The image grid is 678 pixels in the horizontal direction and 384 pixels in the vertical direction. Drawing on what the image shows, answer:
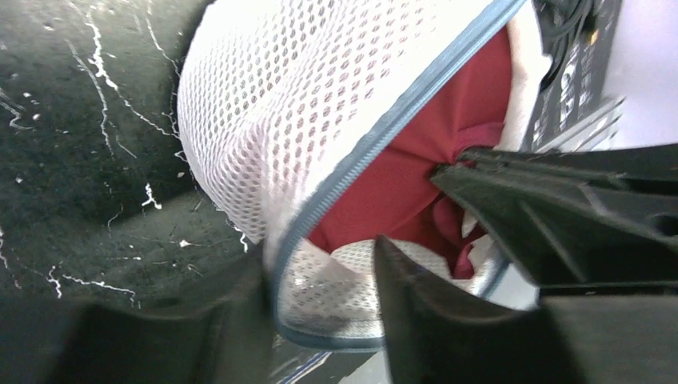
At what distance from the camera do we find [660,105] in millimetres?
511

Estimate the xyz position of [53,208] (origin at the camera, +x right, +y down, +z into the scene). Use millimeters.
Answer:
(-132, 6, 161)

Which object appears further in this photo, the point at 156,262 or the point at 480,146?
the point at 156,262

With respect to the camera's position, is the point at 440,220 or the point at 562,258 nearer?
the point at 562,258

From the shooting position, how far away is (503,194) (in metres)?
0.143

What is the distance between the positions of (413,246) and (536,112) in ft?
1.055

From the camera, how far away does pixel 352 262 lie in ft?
0.535

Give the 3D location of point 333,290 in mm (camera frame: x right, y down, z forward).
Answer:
(0, 36, 131)

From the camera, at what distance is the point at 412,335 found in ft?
0.262

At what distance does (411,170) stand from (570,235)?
7.3 cm

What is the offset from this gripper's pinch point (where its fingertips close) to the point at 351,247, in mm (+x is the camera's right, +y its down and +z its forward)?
(12, 8, 23)

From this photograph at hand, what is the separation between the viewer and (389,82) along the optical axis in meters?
0.089

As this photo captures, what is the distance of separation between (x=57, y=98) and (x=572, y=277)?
0.241 m

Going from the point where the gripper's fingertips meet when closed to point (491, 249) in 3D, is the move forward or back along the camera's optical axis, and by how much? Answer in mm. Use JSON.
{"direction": "forward", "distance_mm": 25}

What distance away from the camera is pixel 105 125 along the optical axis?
0.163m

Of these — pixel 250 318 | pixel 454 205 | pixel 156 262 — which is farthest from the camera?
pixel 156 262

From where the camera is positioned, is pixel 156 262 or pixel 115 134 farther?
pixel 156 262

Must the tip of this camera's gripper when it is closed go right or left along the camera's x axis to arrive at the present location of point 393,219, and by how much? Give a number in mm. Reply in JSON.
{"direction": "right", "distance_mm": 33}

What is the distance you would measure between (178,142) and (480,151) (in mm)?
152

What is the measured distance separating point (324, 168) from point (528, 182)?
9.1cm

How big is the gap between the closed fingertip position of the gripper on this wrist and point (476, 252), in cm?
8.2

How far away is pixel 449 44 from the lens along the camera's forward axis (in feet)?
0.281

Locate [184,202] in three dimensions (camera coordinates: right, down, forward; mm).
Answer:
(-85, 4, 197)

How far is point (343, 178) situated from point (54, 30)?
0.469 ft

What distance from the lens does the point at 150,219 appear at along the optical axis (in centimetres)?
19.0

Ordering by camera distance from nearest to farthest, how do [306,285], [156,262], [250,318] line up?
[250,318]
[306,285]
[156,262]

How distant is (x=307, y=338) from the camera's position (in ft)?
0.419
